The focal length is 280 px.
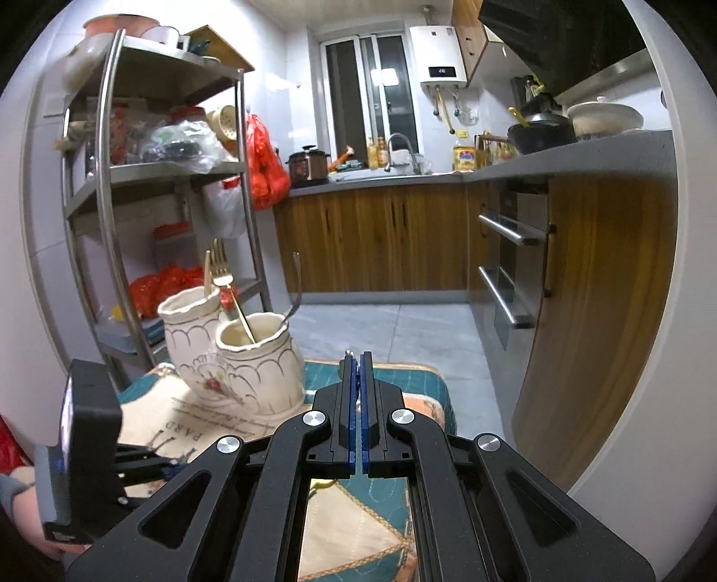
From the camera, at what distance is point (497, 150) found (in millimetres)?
1443

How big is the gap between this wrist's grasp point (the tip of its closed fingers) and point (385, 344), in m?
1.24

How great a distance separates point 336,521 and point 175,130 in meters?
0.81

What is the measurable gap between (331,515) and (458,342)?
1231mm

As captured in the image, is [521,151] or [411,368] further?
[521,151]

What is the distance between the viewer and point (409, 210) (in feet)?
4.98

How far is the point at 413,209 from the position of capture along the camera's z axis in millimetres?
1508

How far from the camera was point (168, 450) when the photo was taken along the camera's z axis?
8.49 inches

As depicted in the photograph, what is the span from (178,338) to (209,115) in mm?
1339

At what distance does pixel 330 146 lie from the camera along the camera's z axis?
2098 millimetres

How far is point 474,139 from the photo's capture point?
1575mm

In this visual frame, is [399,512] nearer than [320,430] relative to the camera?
No

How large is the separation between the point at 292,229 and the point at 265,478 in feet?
5.83

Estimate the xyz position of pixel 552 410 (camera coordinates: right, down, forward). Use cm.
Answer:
(37.4, 22.2, 40.3)

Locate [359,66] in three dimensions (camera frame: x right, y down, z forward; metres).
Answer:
(0.006, -1.969, 1.756)

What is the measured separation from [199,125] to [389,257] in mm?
1276

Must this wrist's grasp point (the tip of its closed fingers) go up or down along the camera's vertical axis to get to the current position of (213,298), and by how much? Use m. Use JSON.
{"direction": "up", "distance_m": 0.033}

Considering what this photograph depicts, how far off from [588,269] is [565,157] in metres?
0.17

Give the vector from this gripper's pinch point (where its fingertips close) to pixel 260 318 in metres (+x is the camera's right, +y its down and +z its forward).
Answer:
(-0.114, -0.010, 0.173)

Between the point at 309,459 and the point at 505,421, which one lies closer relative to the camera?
the point at 309,459

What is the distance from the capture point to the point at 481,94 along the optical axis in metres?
1.44

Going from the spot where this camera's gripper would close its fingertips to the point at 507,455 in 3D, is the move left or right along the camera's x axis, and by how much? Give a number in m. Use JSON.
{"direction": "right", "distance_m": 0.039}

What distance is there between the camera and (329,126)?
79.93 inches

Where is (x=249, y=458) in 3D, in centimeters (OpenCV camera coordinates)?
(-3.2, 4.8, 6.7)

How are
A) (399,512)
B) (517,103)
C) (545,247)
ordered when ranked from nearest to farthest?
(399,512) → (545,247) → (517,103)

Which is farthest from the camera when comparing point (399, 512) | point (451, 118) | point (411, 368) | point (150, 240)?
point (451, 118)

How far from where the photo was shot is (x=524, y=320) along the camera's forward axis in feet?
1.99
